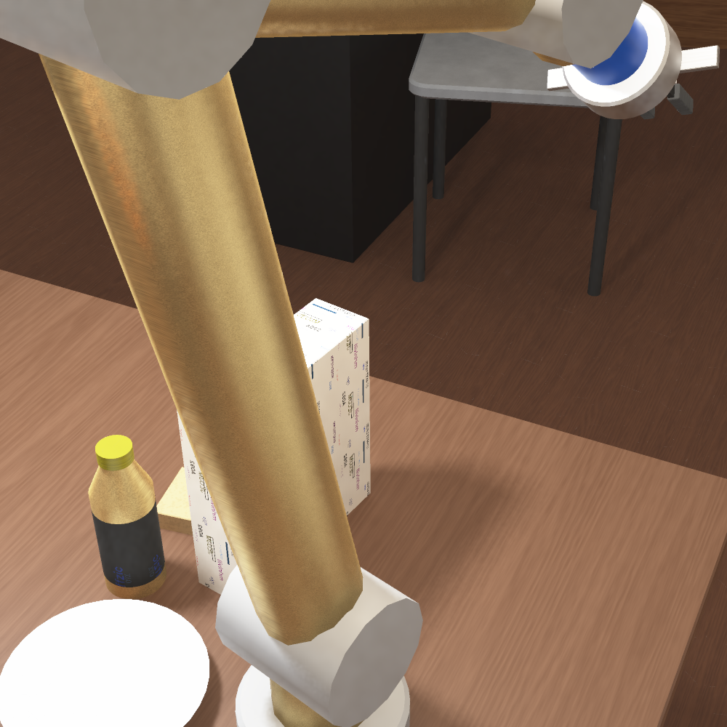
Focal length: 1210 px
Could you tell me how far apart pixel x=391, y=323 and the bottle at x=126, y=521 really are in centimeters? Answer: 156.1 cm.
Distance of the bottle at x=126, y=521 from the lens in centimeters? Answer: 100.0 cm.
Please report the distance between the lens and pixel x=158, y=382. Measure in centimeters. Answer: 130.6 cm.
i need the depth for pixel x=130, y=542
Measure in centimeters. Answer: 101.4 cm.
